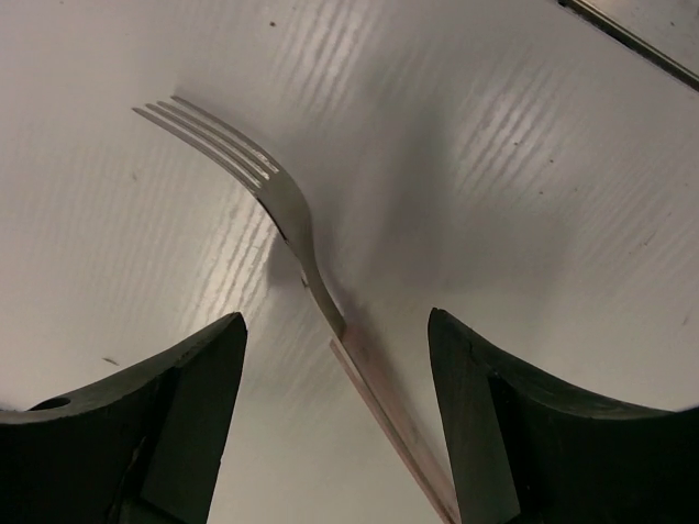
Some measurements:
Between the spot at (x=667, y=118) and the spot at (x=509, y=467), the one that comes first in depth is the spot at (x=509, y=467).
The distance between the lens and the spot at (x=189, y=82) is 14.2 cm.
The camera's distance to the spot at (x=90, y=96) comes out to 14.6 cm.
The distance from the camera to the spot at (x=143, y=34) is 13.8 cm.
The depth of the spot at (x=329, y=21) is 13.4 cm.
